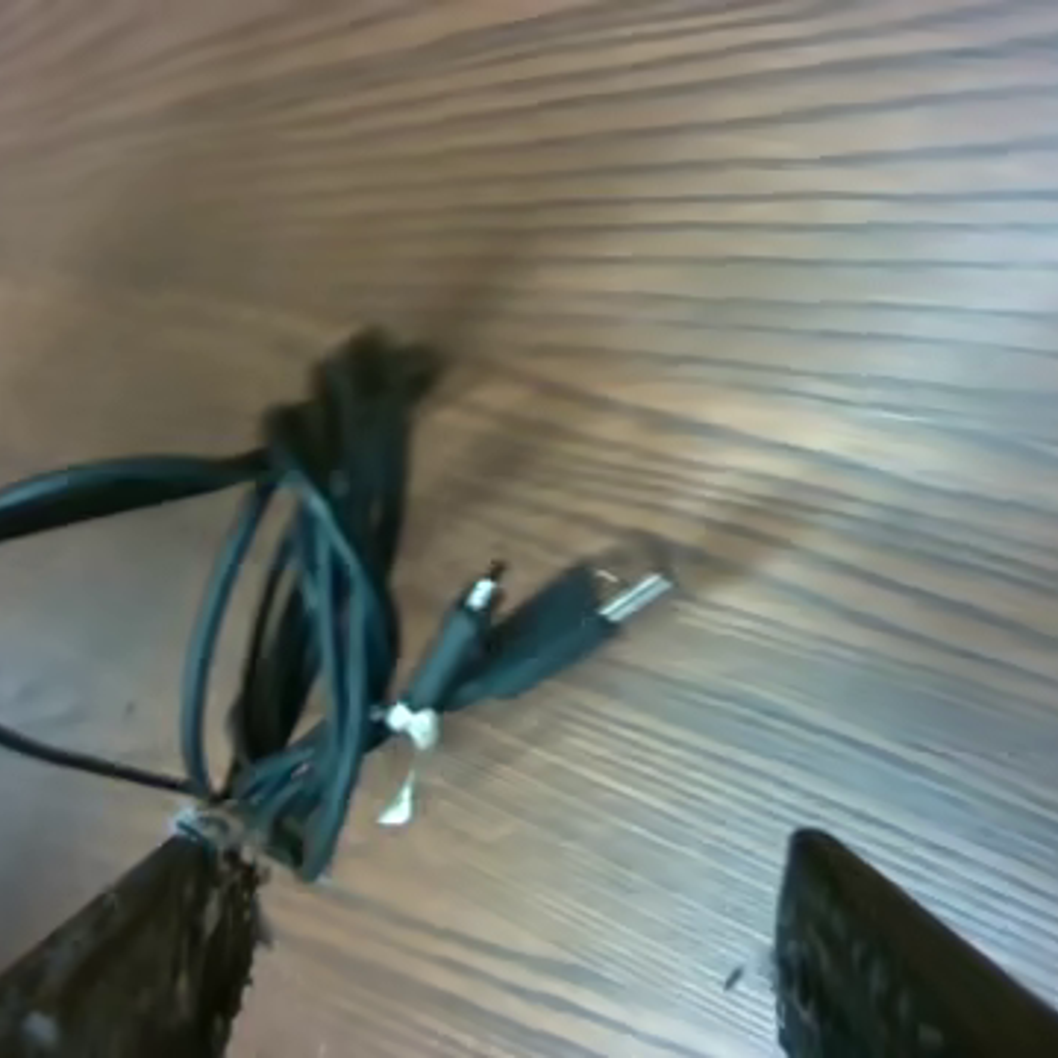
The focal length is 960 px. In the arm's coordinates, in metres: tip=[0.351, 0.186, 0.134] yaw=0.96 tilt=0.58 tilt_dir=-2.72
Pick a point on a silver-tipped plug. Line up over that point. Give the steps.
Silver-tipped plug: at (609, 601)
Going straight down, the gripper lands at: (838, 603)
Gap right in the picture ≈ -0.058 m
Gap up in the picture ≈ -0.006 m
Picture right, in the arm's axes = (cos(yaw), sin(yaw)) = (cos(0.96), sin(0.96)) = (0.574, 0.819)
Picture up, in the arm's axes = (-sin(yaw), cos(yaw)) = (-0.819, 0.574)
Move = gap right · picture right + gap up · picture up = -0.058 · (0.574, 0.819) + (-0.006) · (-0.819, 0.574) = (-0.028, -0.051) m
Goal = tip + move = (0.351, 0.186) + (-0.028, -0.051) = (0.323, 0.135) m
Distance to move = √((-0.028)² + (-0.051)²) = 0.058 m
Lined up before the move (within 0.02 m)? 0.058 ≥ 0.02, so no
